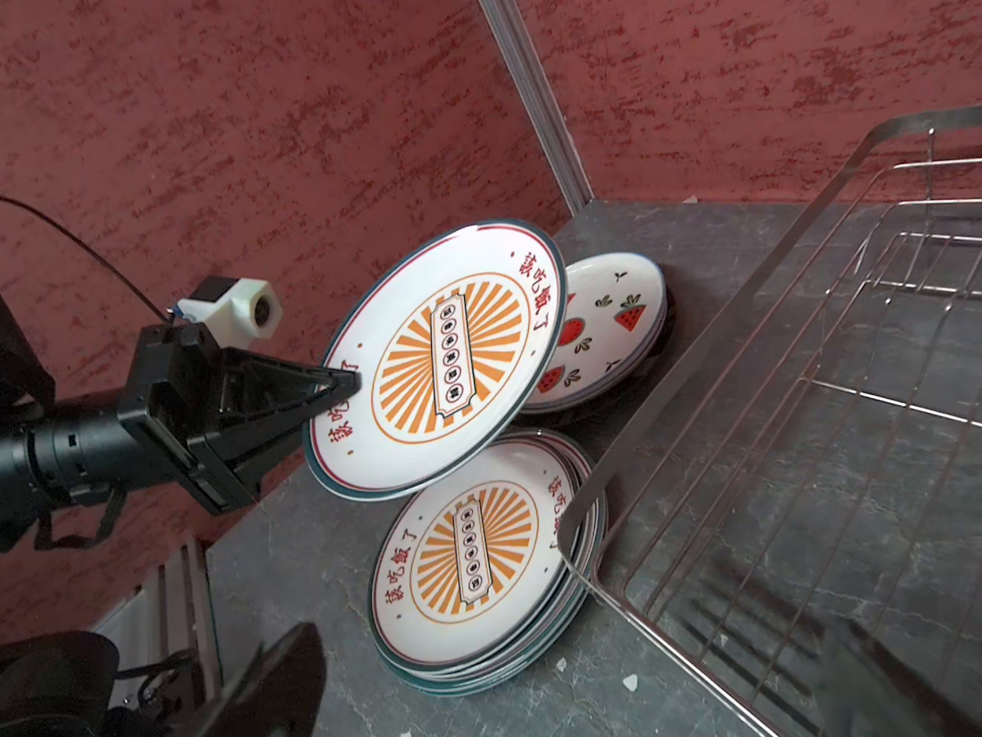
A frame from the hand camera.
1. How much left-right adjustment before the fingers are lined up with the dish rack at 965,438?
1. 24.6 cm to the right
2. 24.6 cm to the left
1.
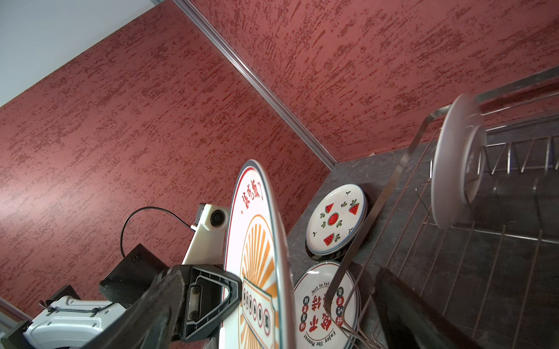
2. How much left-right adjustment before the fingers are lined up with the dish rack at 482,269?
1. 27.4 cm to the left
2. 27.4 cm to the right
2.
